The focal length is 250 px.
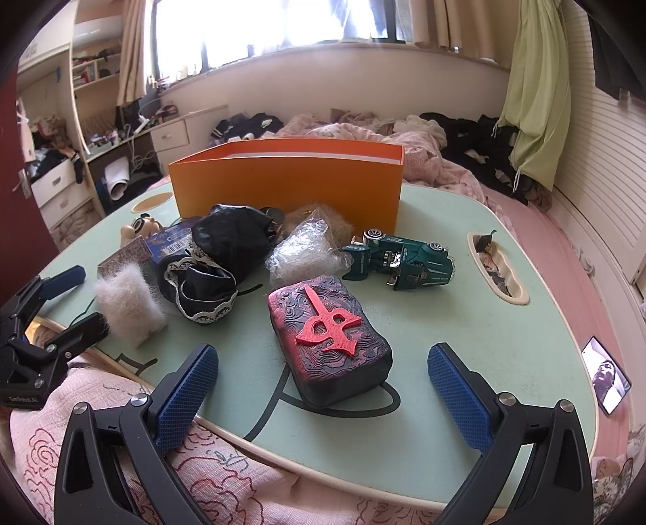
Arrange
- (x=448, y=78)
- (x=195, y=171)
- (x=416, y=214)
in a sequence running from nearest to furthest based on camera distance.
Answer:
(x=195, y=171) → (x=416, y=214) → (x=448, y=78)

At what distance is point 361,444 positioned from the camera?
82mm

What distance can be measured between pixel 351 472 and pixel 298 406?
3.7 centimetres

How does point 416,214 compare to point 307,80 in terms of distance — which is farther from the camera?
point 307,80

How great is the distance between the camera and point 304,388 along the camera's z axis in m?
0.087

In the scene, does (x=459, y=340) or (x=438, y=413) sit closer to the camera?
(x=438, y=413)

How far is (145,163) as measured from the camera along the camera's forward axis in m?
1.385

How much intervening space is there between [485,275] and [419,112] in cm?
128.8

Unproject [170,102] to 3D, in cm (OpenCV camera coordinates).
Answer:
(-124.5, -139.6, 137.2)

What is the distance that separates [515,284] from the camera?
0.521 feet

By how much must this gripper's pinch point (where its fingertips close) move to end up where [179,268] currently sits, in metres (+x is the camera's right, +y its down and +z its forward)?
(-0.086, -0.040, 0.000)

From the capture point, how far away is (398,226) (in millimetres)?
230

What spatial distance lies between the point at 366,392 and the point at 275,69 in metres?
1.666

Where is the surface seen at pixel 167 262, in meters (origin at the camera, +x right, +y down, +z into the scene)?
(-0.097, -0.007, 0.133)

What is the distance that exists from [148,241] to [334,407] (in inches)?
7.57

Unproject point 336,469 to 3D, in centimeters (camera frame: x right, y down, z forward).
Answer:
(0.5, 7.4, 7.4)

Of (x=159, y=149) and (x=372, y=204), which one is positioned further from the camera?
(x=159, y=149)

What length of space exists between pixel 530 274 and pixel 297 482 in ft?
0.774

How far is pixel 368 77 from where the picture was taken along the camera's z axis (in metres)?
1.010

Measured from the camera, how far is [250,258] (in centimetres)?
14.7

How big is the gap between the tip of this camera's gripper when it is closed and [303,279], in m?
0.036

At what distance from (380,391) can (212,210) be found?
0.141 m

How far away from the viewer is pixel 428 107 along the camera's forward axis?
1009mm

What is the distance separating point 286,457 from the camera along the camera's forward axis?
0.254ft

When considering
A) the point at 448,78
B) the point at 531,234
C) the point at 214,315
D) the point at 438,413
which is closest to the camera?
the point at 438,413

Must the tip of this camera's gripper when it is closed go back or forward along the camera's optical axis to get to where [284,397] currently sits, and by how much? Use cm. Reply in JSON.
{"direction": "back", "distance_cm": 3.0}

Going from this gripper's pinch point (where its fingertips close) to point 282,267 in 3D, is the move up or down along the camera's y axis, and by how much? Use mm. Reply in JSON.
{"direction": "up", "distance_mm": 40}
